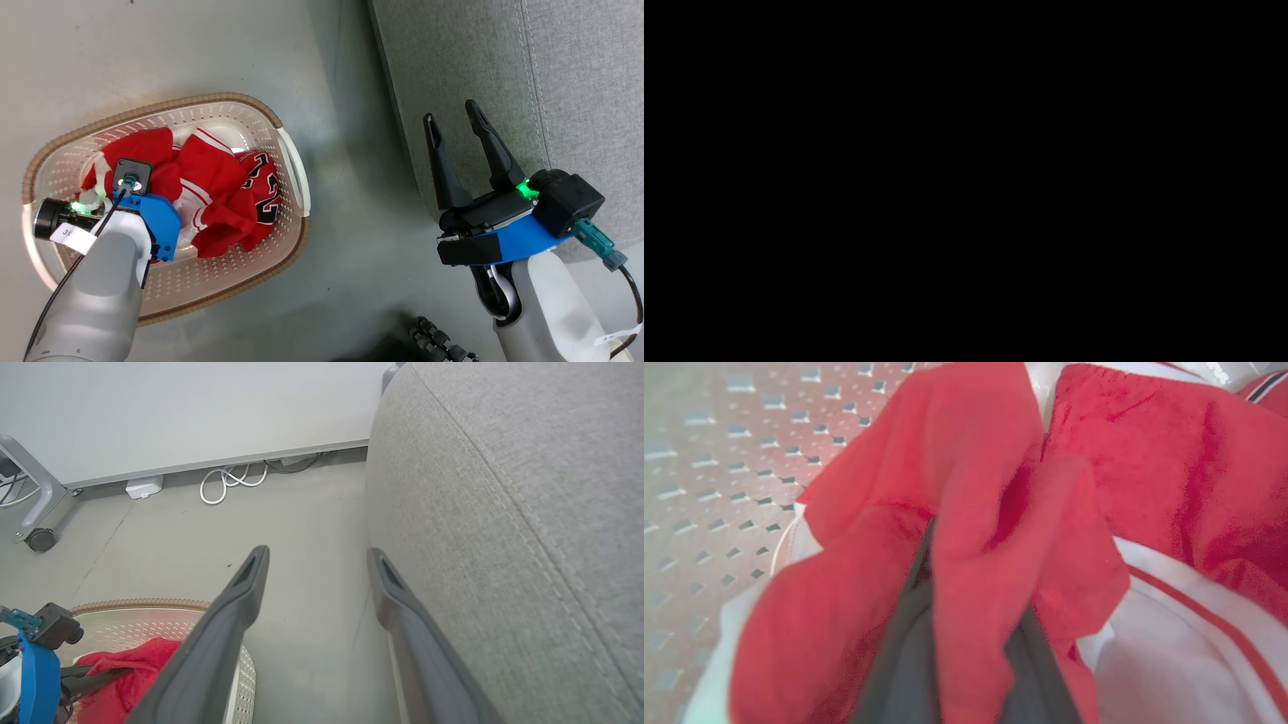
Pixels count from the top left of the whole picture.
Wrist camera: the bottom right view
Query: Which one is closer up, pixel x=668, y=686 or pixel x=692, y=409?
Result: Pixel x=692, y=409
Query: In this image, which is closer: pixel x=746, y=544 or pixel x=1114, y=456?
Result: Pixel x=1114, y=456
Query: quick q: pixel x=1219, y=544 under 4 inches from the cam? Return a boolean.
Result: False
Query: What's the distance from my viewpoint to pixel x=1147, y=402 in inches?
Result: 5.3 inches
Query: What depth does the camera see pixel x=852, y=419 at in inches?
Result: 5.3 inches
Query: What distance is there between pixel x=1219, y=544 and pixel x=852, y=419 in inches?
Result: 4.9 inches
